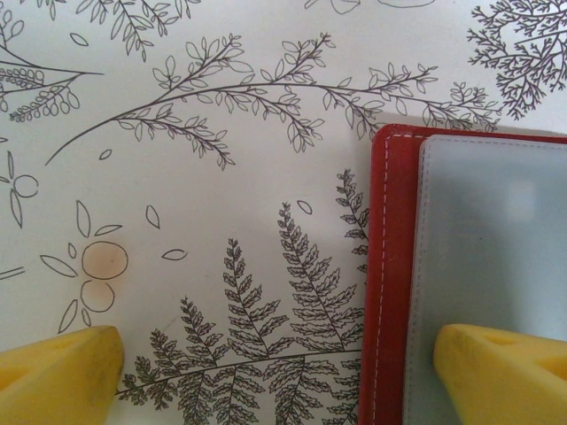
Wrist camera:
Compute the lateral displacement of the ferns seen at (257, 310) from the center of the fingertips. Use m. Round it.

Left: 0.01 meters

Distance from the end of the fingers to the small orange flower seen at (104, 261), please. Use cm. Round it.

6 centimeters

